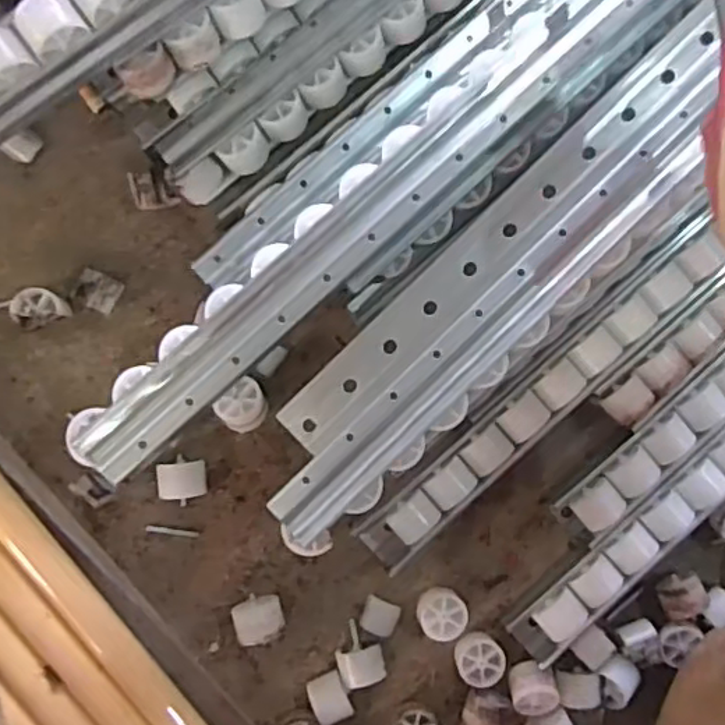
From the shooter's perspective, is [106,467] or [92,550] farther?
[92,550]

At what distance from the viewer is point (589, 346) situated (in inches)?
22.00

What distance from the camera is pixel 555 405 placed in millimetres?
556

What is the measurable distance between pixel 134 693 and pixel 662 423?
43.1cm

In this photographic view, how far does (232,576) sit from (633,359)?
0.339m

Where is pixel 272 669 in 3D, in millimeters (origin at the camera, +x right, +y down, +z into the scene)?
(-67, 229, 575)

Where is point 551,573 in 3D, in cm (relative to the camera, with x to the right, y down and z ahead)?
(14.5, 16.2, 58.2)

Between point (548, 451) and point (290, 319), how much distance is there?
24.3 centimetres

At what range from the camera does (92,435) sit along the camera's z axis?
17.98 inches

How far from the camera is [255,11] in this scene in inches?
20.70

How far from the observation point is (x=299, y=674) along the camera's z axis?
1.890 ft

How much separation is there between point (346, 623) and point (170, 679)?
0.134m

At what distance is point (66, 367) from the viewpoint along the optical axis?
1.900 ft

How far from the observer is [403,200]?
0.467m

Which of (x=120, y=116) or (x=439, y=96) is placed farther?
(x=120, y=116)

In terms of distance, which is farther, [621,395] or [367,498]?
[621,395]

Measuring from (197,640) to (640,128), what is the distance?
47.0 centimetres

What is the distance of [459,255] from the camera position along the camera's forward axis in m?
0.503

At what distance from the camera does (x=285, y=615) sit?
57.6 cm

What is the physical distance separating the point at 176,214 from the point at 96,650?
31.9 cm

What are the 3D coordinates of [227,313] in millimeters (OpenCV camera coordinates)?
(-78, -29, 461)
